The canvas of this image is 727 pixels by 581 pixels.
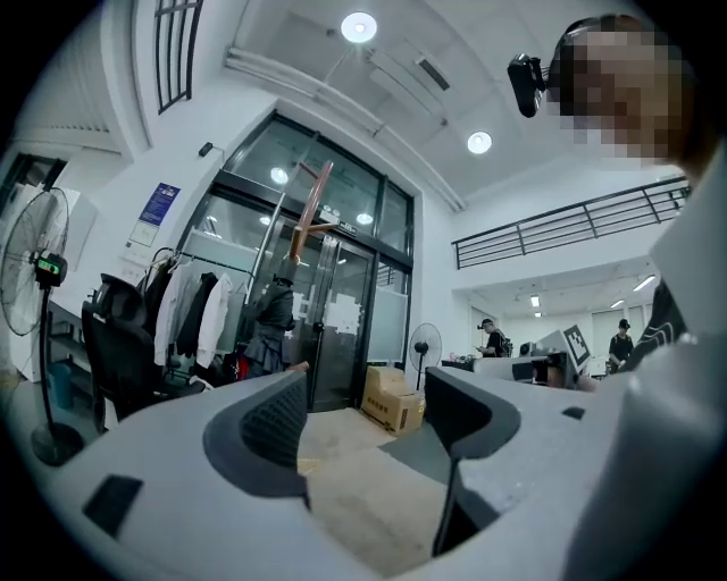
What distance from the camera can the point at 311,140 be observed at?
91.18 inches

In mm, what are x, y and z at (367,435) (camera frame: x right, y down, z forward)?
(20, 1540, 1477)

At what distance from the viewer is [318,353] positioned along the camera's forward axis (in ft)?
6.485

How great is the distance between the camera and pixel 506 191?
10.332ft

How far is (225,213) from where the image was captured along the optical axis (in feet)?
5.225

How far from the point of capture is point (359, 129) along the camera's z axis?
8.126 feet

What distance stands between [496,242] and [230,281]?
4571mm

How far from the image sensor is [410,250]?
340.1 centimetres

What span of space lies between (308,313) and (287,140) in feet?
9.203

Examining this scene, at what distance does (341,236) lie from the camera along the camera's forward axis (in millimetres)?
2384

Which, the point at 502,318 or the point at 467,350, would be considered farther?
the point at 502,318

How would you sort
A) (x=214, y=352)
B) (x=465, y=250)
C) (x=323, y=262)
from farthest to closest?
(x=465, y=250) > (x=323, y=262) > (x=214, y=352)

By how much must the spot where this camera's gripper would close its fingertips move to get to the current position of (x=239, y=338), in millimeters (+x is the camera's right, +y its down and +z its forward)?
(-1108, 383, 1157)

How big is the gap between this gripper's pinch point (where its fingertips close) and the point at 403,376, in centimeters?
248.2

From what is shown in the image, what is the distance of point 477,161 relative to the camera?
3.051 meters

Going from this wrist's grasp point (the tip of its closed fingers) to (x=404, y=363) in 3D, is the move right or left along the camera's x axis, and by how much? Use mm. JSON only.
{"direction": "right", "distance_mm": 694}

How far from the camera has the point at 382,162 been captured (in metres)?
2.946

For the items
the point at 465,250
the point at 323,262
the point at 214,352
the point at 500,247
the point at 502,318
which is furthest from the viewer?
the point at 502,318

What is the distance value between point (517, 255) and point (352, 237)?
3.228 meters

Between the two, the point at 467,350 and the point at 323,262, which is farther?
the point at 467,350

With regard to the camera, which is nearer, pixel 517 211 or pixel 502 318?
pixel 517 211

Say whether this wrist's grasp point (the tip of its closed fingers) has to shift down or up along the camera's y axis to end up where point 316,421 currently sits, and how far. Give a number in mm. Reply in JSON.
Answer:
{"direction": "down", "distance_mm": 1431}

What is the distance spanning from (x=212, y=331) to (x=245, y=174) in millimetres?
2037

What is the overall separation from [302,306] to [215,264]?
1030 millimetres

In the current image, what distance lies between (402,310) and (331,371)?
5.423 ft

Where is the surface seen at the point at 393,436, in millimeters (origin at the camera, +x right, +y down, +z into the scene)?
(302, 1595, 1500)

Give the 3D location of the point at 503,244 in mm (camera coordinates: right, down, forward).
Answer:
(2937, -944, 3012)
